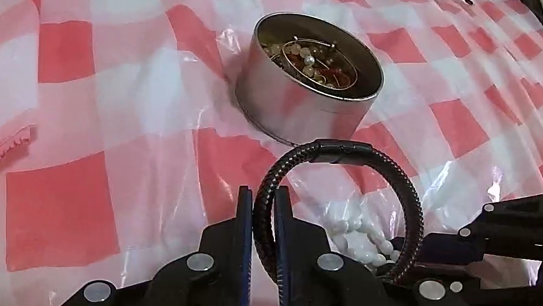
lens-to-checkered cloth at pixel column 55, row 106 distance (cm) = 16
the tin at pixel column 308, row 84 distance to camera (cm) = 20
